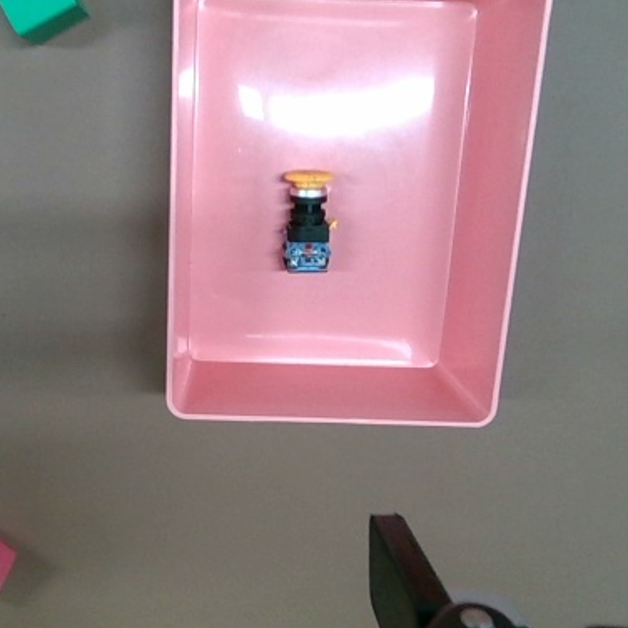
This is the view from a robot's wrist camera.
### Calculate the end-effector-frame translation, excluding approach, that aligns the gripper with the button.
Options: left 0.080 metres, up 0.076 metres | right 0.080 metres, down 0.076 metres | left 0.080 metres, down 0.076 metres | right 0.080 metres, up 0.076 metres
right 0.080 metres, up 0.076 metres

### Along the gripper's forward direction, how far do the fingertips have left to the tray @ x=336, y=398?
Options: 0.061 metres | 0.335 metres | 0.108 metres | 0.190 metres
0.335 metres

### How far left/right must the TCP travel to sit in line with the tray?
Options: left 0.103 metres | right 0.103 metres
right 0.103 metres

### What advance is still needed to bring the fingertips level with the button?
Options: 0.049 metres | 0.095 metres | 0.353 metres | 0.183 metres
0.353 metres

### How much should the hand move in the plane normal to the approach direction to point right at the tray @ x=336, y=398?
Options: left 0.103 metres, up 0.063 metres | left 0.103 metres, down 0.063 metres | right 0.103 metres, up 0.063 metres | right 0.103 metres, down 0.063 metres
right 0.103 metres, down 0.063 metres

